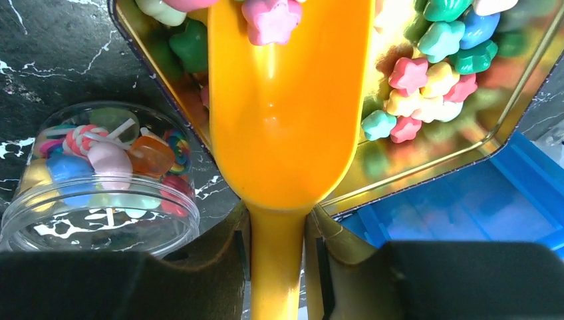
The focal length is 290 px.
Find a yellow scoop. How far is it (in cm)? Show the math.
Pixel: (286, 88)
Edge pixels: (216, 160), (351, 160)
Size in the image = 351 − 216 = 135 px
Actual size ≈ 5.6 cm
Depth = focal length × actual size / size in the image = 290 × 5.6 / 135 = 12.0 cm
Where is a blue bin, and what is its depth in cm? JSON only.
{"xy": [496, 201], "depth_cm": 25.1}
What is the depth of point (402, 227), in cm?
29.5
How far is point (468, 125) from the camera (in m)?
0.208
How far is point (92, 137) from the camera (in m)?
0.130
